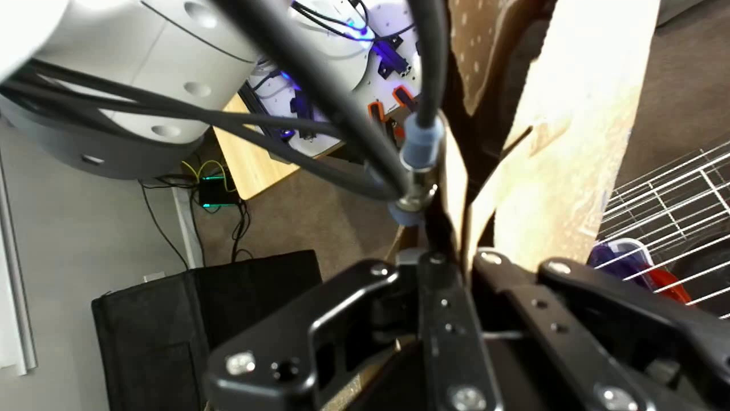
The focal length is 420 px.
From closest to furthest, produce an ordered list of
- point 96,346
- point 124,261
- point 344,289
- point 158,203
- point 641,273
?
point 344,289, point 641,273, point 96,346, point 124,261, point 158,203

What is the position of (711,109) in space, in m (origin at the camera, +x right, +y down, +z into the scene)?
(1.126, -0.318, 1.371)

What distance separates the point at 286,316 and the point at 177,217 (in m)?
2.311

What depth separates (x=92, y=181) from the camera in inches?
72.66

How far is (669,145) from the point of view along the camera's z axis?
1.412m

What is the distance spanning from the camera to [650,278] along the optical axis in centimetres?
72.1

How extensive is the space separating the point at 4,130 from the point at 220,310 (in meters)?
1.152

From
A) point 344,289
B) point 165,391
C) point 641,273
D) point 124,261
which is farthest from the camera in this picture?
point 124,261

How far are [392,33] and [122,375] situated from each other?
1.438 meters

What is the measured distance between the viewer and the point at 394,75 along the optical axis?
78.3 cm

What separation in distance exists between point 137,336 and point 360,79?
1206mm

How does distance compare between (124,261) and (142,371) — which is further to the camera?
(124,261)

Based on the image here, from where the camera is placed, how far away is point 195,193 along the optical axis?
2265 mm

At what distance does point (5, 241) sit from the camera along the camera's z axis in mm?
1499

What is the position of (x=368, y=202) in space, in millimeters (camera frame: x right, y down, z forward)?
(2, -18, 1837)

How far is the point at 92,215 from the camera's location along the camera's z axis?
1.801 metres

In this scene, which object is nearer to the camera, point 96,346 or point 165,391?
point 165,391

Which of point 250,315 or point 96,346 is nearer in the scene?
point 250,315

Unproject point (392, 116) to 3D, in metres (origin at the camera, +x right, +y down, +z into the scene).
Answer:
(0.048, -0.177, 0.821)

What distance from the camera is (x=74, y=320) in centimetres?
160.9

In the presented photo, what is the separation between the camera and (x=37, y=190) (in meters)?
1.648

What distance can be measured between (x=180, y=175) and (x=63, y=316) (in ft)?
2.650

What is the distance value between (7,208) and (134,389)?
81.8cm
